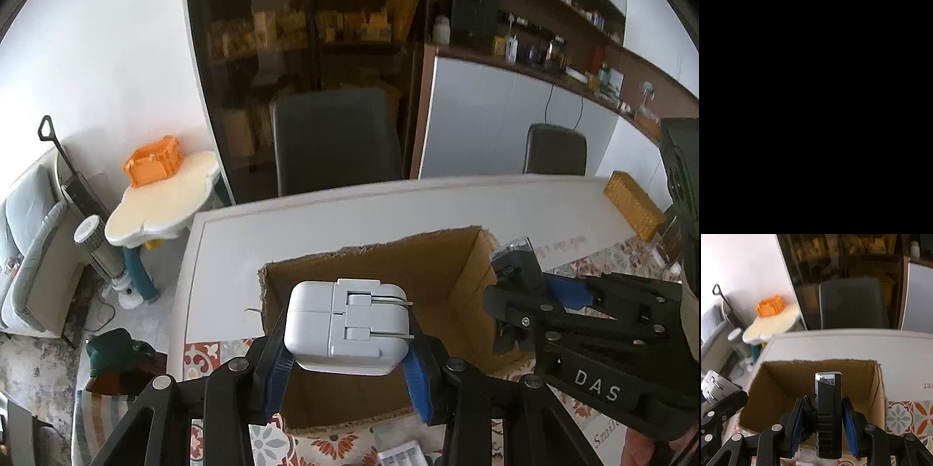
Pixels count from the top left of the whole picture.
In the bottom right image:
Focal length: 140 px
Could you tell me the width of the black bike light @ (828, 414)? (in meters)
~0.02 m
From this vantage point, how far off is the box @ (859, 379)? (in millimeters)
~256 mm
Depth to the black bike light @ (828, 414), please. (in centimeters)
~9 cm
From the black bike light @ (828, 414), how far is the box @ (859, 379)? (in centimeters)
~18 cm
